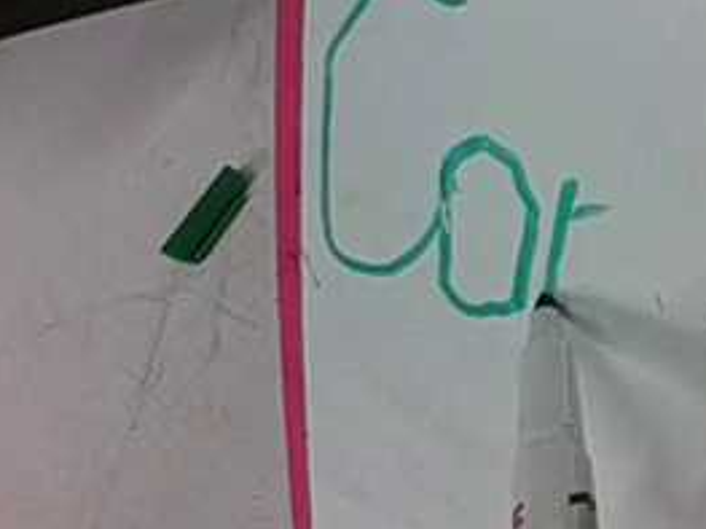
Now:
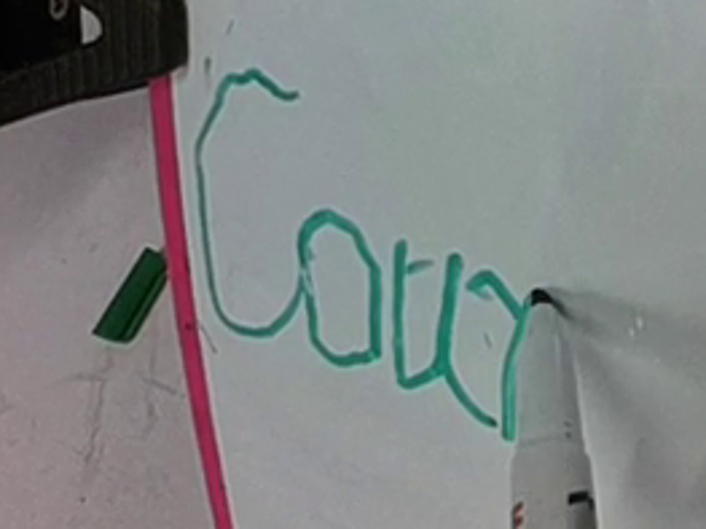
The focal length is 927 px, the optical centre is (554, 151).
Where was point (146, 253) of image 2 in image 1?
[225, 172]
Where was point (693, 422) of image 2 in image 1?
out of view
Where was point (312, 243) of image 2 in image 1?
[459, 173]
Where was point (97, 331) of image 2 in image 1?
[166, 250]
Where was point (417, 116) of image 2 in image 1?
[611, 36]
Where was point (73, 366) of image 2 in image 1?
[136, 284]
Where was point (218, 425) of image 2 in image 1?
[310, 367]
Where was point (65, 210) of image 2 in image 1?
[141, 120]
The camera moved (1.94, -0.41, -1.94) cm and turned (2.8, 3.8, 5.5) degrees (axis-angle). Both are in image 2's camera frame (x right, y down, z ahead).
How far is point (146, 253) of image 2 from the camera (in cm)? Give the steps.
Same point in image 1: (225, 172)
Lens distortion: too large to triangulate
Estimated depth ≈ 36.2 cm
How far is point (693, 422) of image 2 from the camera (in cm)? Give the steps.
Same point in image 1: out of view, so can't triangulate
Estimated depth ≈ 13.7 cm
